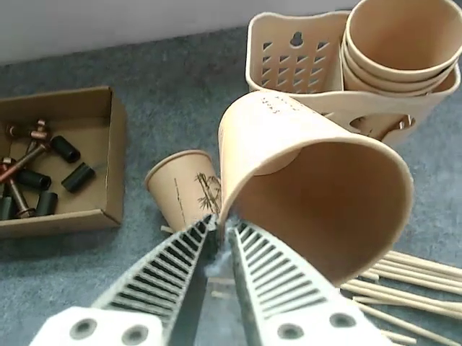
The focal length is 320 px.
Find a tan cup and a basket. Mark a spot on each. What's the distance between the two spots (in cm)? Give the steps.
Tan cup: pixel (183, 183), depth ≈ 30.2 cm
Basket: pixel (304, 70), depth ≈ 30.8 cm
Gap in the image plane ≈ 15.5 cm
Depth gap = 30.8 − 30.2 = 0.6 cm
Distance = √(gap in the image plane² + depth gap²) = √(15.5² + 0.6²) = 15.5 cm
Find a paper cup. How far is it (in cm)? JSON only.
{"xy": [403, 41], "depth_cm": 25.9}
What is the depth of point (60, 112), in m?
0.406
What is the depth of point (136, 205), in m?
0.372
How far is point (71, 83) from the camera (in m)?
0.449
